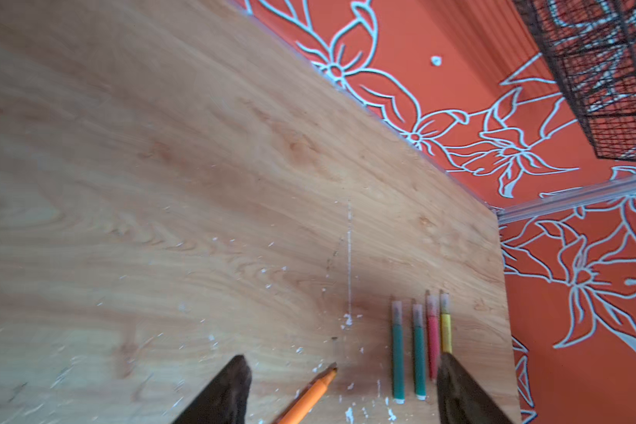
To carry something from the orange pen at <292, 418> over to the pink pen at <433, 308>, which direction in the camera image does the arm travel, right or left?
right
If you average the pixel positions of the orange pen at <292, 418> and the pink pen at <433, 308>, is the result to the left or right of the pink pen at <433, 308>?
left
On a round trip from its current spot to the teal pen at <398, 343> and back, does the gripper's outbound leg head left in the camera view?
no
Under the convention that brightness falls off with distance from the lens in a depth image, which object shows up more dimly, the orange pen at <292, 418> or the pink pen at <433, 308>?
the pink pen
